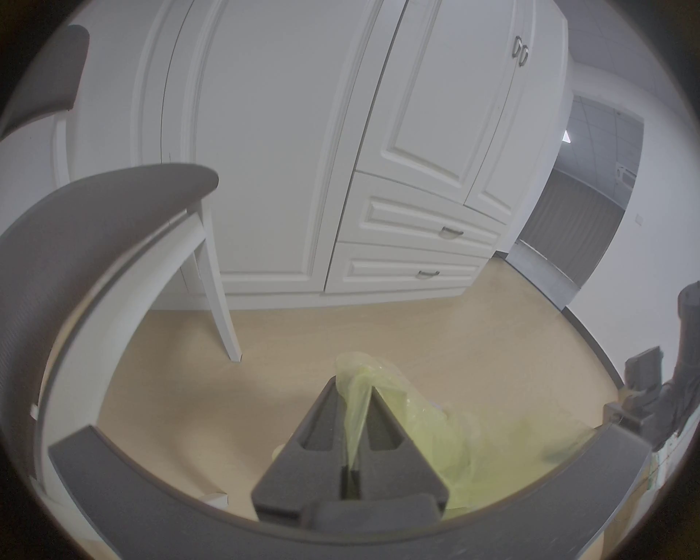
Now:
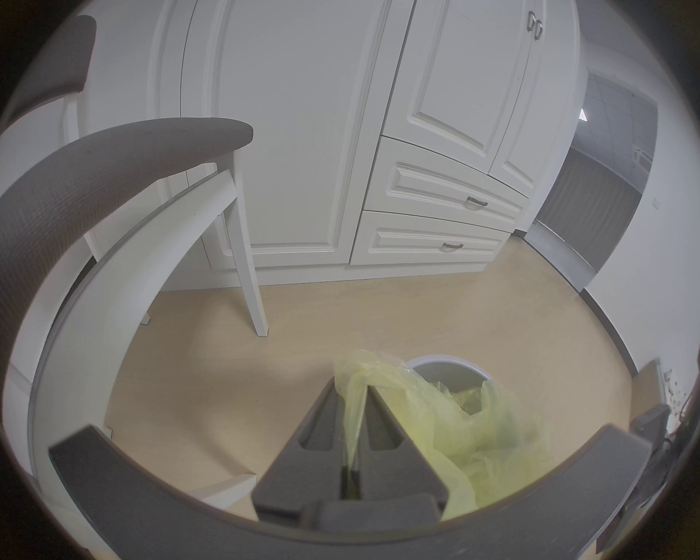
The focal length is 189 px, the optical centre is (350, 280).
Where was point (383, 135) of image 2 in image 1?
[356, 170]
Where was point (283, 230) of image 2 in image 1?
[257, 259]
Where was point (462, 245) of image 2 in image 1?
[438, 272]
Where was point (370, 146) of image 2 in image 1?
[343, 180]
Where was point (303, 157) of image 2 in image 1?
[277, 191]
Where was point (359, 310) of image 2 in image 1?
[332, 338]
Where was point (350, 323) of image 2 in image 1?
[323, 350]
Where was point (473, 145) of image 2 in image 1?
[448, 177]
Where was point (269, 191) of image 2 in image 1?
[244, 222]
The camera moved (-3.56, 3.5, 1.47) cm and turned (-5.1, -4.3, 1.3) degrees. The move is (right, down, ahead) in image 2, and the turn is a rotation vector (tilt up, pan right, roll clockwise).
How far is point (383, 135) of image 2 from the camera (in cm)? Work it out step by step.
Match in image 1: (356, 170)
Lens distortion: too large to triangulate
Estimated depth ≈ 34.1 cm
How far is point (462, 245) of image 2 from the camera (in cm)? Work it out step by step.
Match in image 1: (438, 272)
Lens distortion: too large to triangulate
Estimated depth ≈ 66.8 cm
